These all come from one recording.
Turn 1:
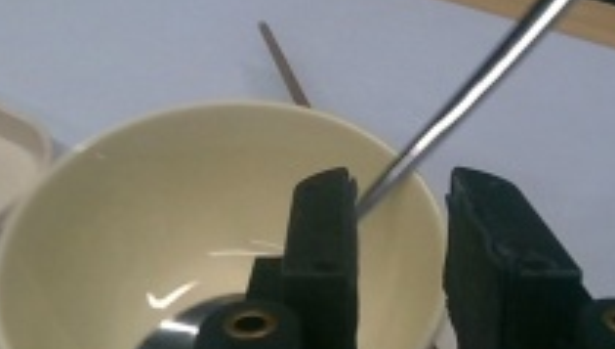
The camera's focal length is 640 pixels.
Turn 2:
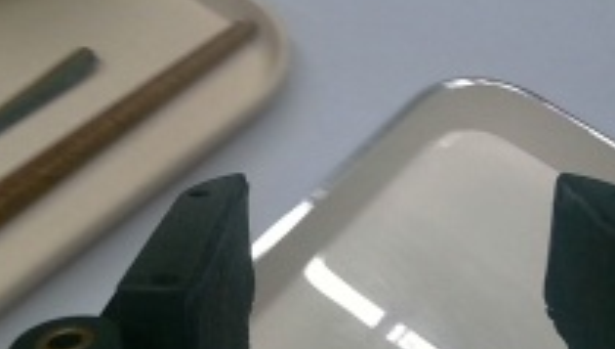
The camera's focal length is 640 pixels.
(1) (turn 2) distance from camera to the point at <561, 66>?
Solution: 242mm
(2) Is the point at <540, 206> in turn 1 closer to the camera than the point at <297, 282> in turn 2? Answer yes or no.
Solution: No
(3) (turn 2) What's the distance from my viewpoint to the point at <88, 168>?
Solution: 199mm
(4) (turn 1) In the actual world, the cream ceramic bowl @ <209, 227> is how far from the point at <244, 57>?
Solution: 152mm
